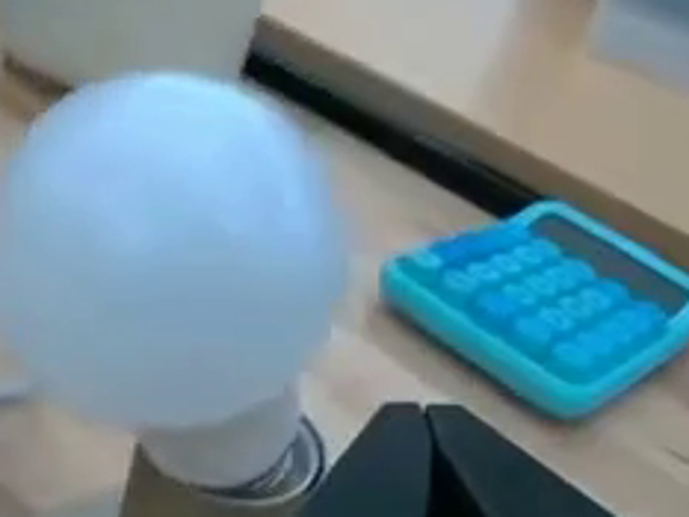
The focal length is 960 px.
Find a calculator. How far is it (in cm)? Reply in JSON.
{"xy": [539, 293], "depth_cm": 42.4}
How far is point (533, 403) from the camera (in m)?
0.388
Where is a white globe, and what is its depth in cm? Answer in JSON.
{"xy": [164, 252], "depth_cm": 14.4}
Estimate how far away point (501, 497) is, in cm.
7.9
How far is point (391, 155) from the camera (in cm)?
59.5
